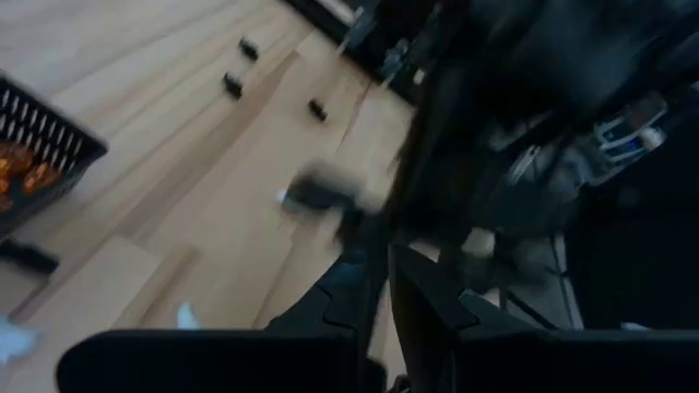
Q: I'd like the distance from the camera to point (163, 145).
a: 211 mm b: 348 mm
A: b
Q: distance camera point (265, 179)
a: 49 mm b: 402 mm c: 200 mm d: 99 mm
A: b
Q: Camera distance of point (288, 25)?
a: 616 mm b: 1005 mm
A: a
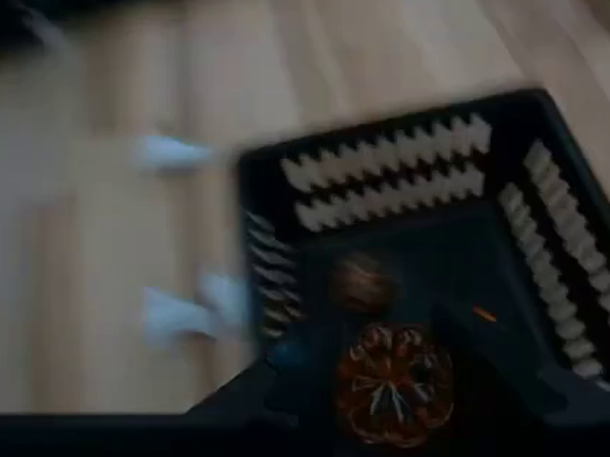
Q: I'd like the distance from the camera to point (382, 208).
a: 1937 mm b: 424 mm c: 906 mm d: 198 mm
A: d
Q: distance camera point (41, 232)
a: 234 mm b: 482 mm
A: a
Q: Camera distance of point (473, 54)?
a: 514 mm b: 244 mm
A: b
